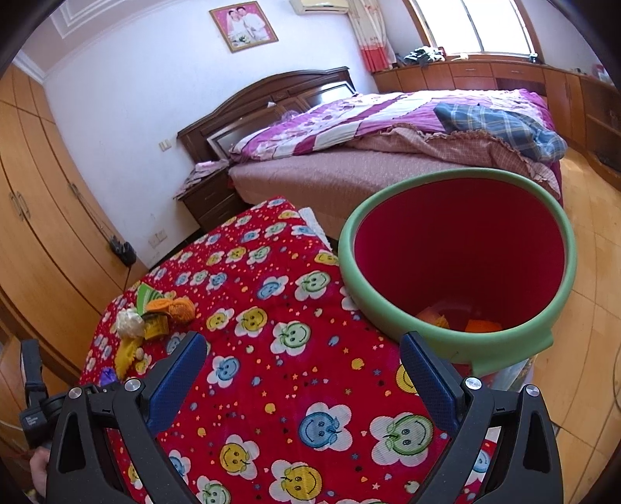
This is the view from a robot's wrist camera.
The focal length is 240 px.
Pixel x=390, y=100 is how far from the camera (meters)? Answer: 1.506 m
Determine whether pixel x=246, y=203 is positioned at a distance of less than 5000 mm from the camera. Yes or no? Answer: yes
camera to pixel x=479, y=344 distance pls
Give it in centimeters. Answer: 11.7 cm
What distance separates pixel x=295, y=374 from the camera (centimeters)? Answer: 17.3 cm
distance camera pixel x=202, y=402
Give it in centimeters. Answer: 18.1 cm
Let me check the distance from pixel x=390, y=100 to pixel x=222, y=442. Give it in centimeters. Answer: 213.7 cm
